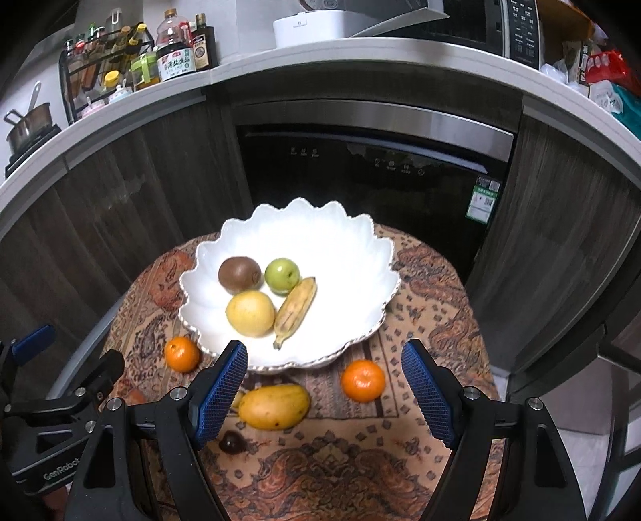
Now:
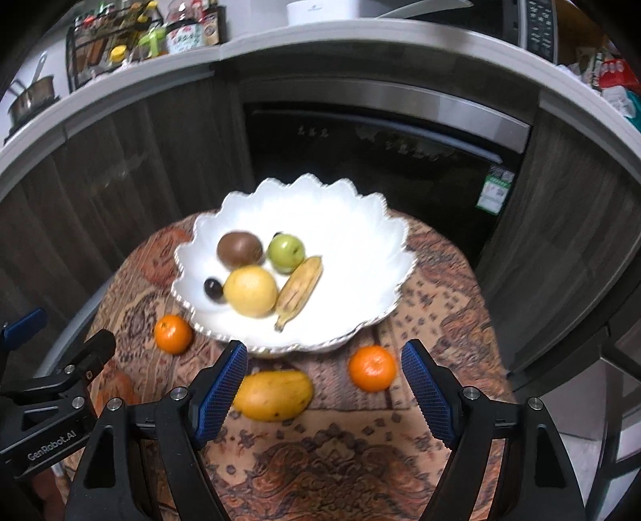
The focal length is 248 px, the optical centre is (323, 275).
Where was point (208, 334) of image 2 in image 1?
[214, 355]
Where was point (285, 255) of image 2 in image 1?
[281, 278]
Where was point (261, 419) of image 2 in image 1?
[263, 428]
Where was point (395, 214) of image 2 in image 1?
[385, 231]
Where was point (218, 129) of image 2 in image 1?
[213, 152]
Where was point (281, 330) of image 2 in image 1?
[279, 347]
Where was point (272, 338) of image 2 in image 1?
[271, 357]
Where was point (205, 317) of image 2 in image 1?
[210, 339]
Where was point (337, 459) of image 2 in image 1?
[333, 463]
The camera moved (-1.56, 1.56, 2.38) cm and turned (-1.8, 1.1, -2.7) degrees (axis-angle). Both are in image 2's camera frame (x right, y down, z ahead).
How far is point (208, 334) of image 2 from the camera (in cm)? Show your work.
Same point in image 1: (214, 355)
Lens distortion: too large to triangulate
Depth: about 19.9 cm
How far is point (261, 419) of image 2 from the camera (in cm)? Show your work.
Same point in image 1: (263, 428)
Lens distortion: too large to triangulate
Depth: about 19.1 cm
